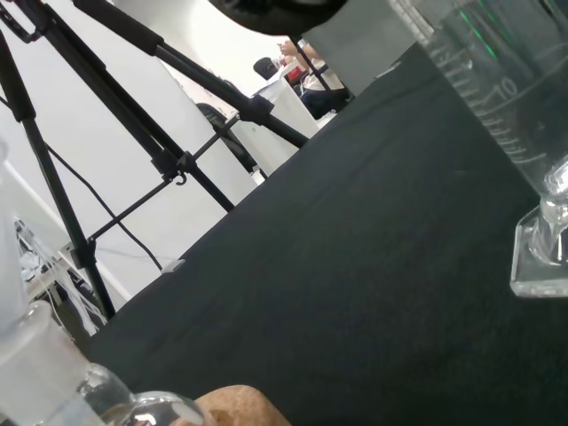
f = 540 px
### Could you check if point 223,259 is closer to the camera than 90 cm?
yes

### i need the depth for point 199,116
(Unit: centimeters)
252.1 cm

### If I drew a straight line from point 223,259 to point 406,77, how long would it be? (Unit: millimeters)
322 mm

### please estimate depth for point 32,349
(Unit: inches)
5.3 in

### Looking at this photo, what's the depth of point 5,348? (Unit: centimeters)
13.2 cm

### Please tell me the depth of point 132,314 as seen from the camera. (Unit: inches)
21.1 in

